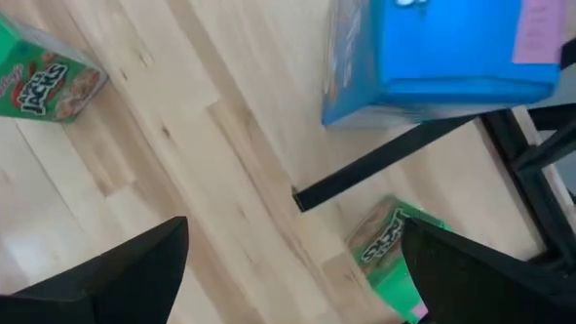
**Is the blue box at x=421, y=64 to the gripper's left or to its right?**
Right

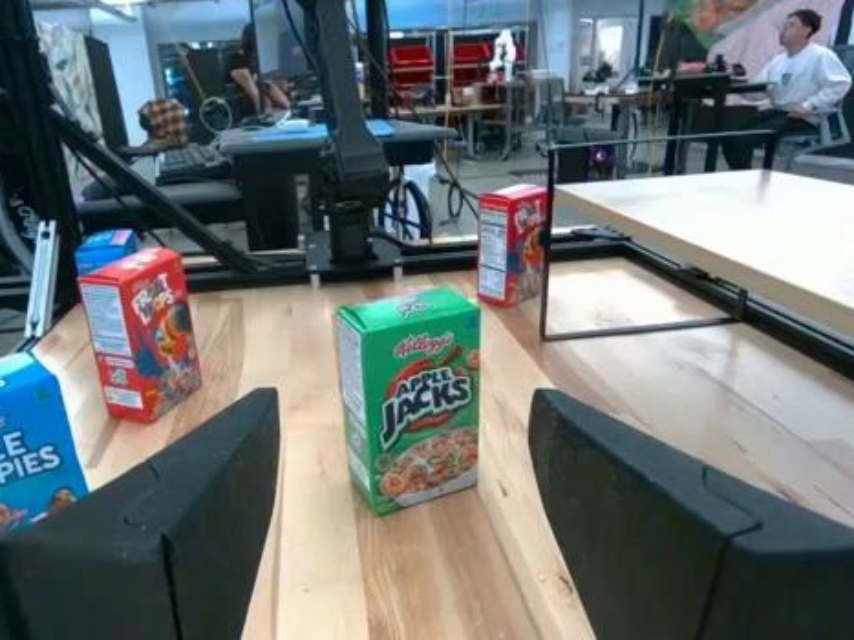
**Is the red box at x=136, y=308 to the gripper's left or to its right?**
Left

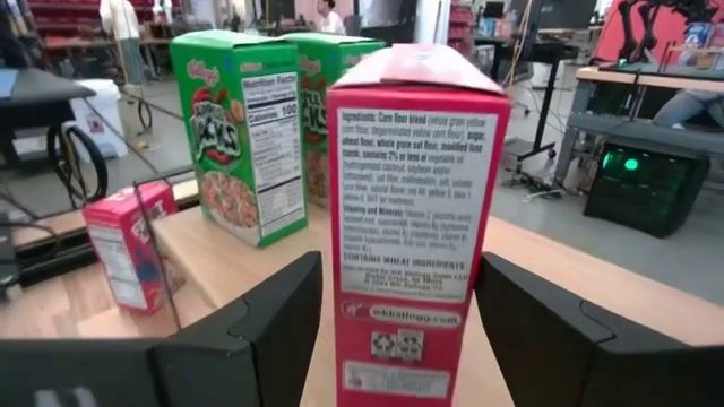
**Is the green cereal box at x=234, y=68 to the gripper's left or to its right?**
Left

